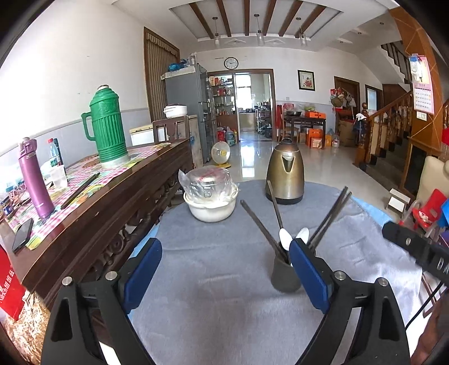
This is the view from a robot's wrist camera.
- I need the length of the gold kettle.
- approximately 246 mm
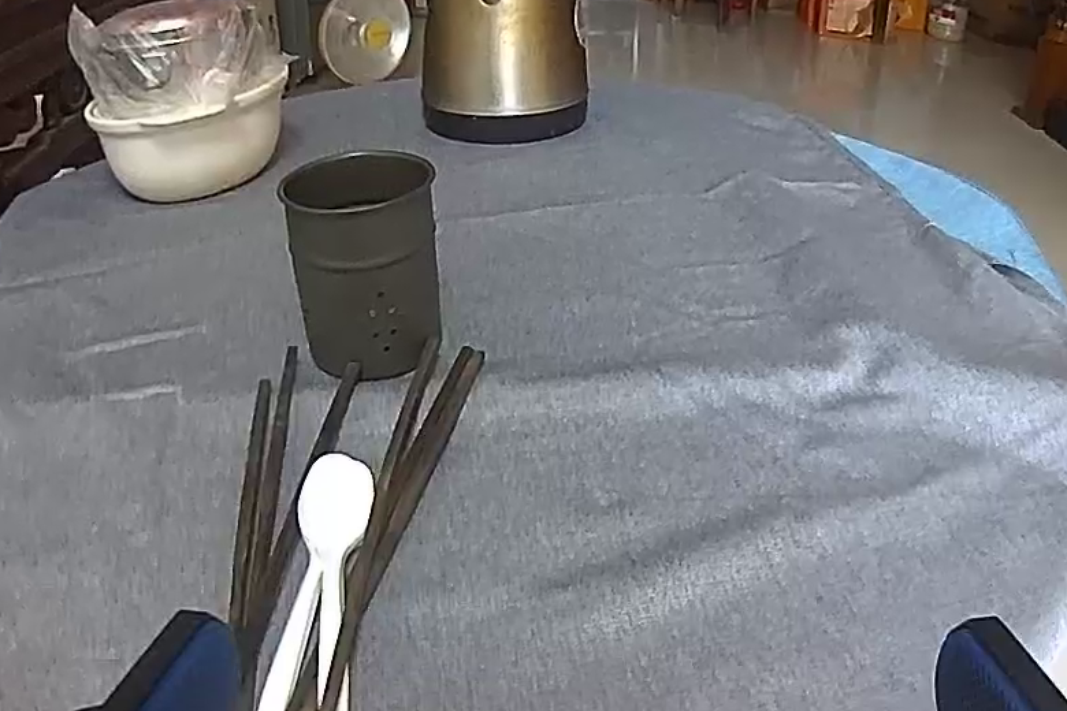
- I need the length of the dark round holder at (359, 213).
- approximately 123 mm
